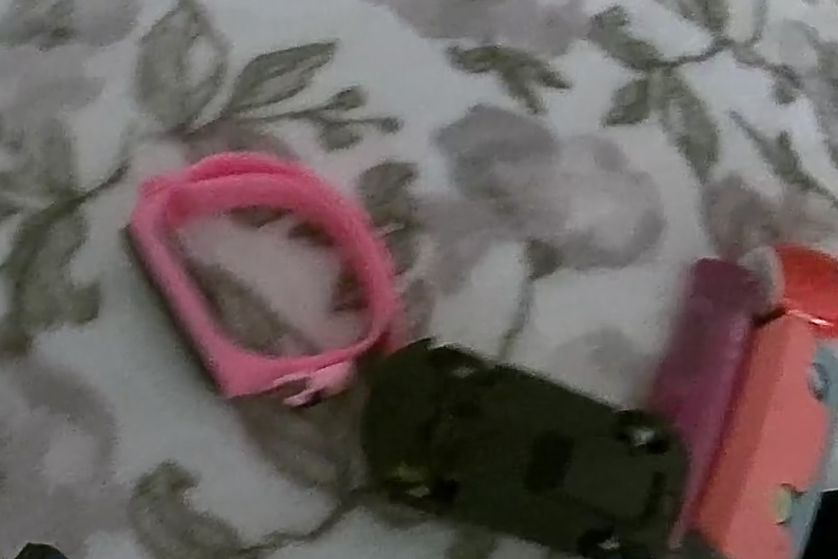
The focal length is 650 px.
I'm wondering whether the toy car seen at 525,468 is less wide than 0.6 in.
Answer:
No
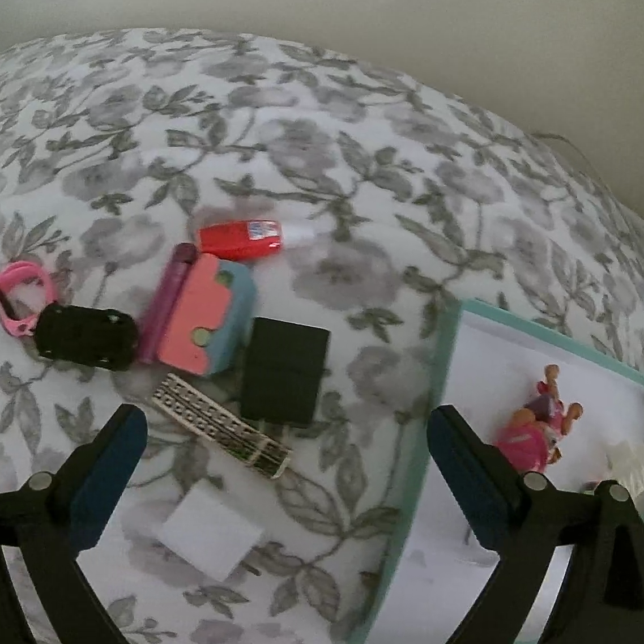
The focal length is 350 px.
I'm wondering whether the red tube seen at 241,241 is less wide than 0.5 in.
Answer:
No
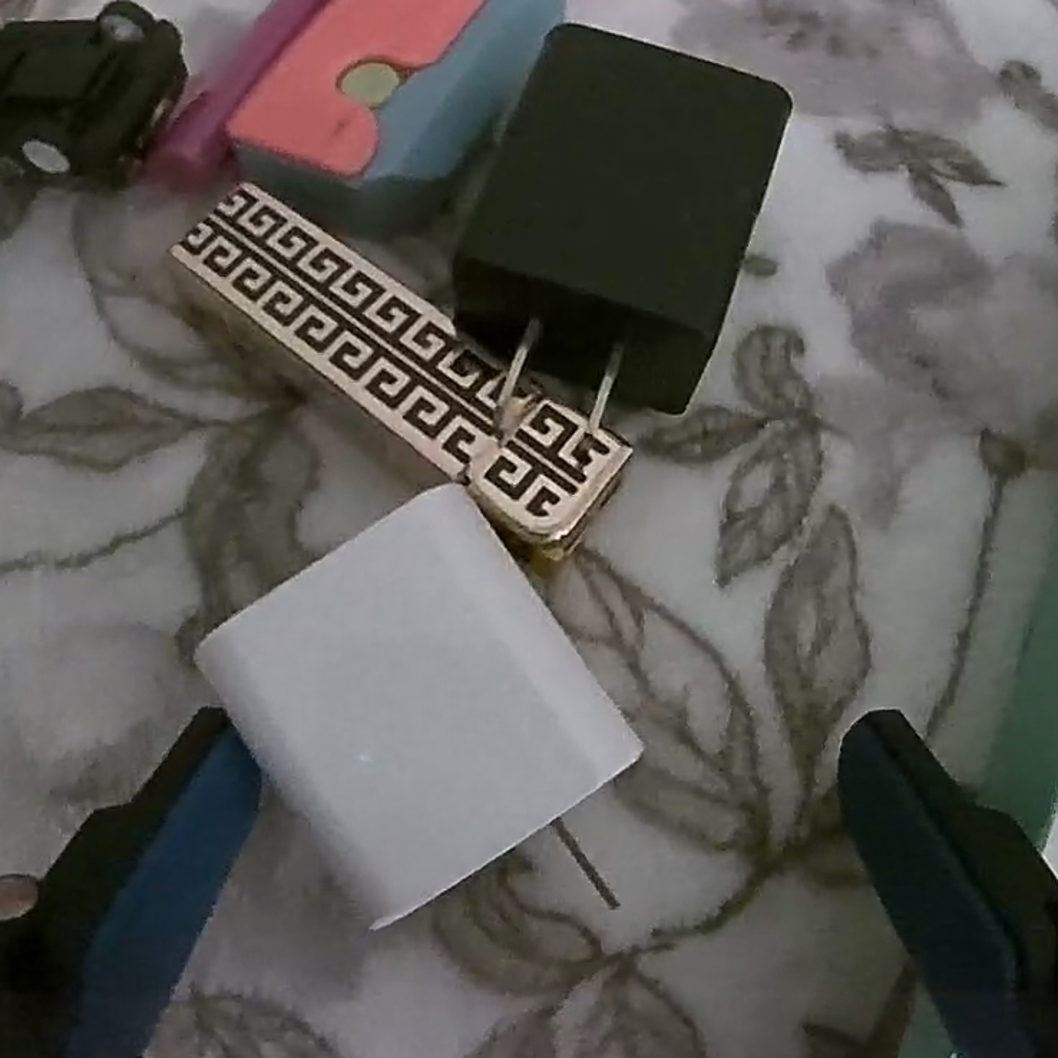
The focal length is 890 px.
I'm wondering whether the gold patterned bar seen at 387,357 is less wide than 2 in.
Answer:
Yes
